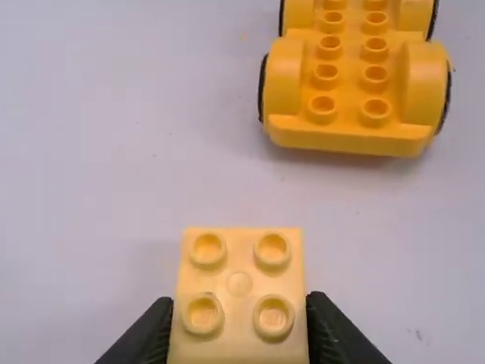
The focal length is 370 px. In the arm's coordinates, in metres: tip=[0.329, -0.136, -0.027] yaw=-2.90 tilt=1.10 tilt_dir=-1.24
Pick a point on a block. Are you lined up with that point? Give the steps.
Block: pixel (240, 281)
Going straight down, the gripper lands at: (241, 314)
Offset right in the image ≈ 0.001 m
Offset up in the image ≈ 0.005 m
Image right, in the arm's axes = (cos(yaw), sin(yaw)) = (cos(-2.90), sin(-2.90)) = (-0.971, -0.239)
Image up, in the arm's axes = (-sin(yaw), cos(yaw)) = (0.239, -0.971)
Move = offset right * image right + offset up * image up = 0.001 * (-0.971, -0.239) + 0.005 * (0.239, -0.971) = (0.000, -0.005) m
Target = tip + move = (0.329, -0.136) + (0.000, -0.005) = (0.329, -0.141) m
Length of the move = sqrt(0.000^2 + (-0.005)^2) = 0.005 m
Lined up (within 0.02 m)? 0.005 < 0.02, so yes
